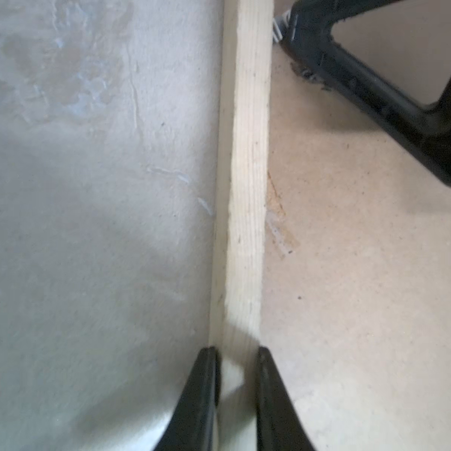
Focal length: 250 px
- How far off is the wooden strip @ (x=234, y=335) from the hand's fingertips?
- Close to 1.2 centimetres.
